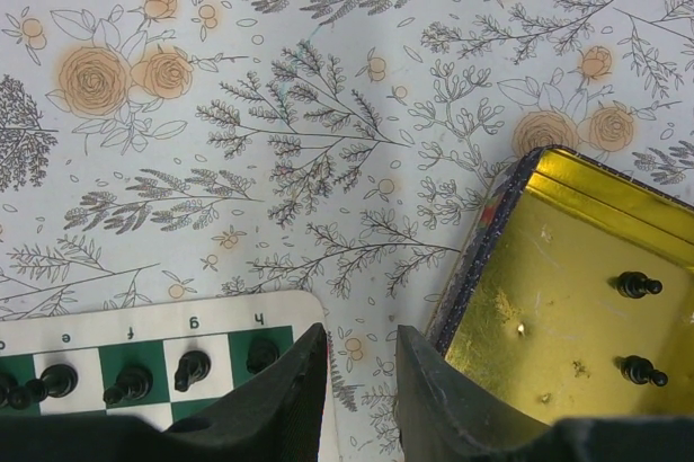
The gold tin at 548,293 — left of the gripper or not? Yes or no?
No
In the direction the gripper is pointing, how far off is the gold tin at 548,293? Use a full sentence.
For the fingertips to be even with the gold tin at 548,293, the arm must advance 9 centimeters.
